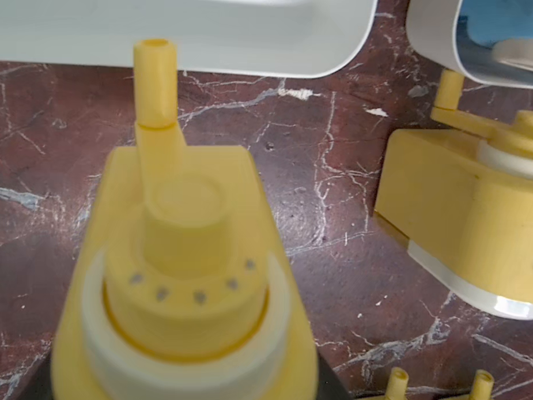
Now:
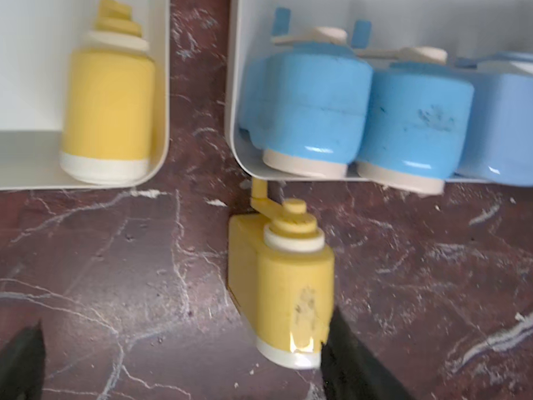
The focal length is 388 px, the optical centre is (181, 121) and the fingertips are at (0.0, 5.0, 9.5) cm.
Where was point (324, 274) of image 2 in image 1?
out of view
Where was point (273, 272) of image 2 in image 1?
[509, 203]
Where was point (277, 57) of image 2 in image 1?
out of view
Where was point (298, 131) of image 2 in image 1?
out of view
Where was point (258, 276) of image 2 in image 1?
[476, 206]
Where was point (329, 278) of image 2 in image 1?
out of view
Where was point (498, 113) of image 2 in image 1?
out of view
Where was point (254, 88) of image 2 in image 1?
out of view
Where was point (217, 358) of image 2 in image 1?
[344, 287]
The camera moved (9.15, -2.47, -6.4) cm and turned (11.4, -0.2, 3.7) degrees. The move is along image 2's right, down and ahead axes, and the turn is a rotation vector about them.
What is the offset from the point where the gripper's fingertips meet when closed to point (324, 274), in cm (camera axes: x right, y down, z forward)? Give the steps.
Same point in image 1: out of view, so can't triangulate
Estimated depth ≈ 21.7 cm
Right of the camera ≈ 8.0 cm
Down from the camera ≈ 8.0 cm
From the fingertips = (right, down, depth) - fingertips = (8.0, 8.0, 21.7) - (0.0, 5.0, 9.5) = (8.0, 3.0, 12.2) cm
Between the fingers? no
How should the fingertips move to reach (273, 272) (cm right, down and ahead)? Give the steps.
Same point in image 1: (509, 203)
Lens distortion: small
Corrected for the turn = (509, 203) rotated by (-11.4, 0.2, -3.7) degrees = (538, 265)
Shift in x = 538 - 273 = 265 px
Pixels from centre = 538 - 181 = 357 px
Depth = (focal length × move right - pixels from centre × move ahead) / shift = (388 × 9.15 - 357 × (-6.4)) / 265 = (3550.2 - (-2284.8)) / 265 = 5835 / 265 = 22.0 cm
Right of the camera ≈ 5.2 cm
Down from the camera ≈ 8.0 cm
From the fingertips = (right, down, depth) - fingertips = (5.2, 8.0, 22.0) - (0.0, 5.0, 9.5) = (5.2, 3.0, 12.5) cm
Between the fingers? no
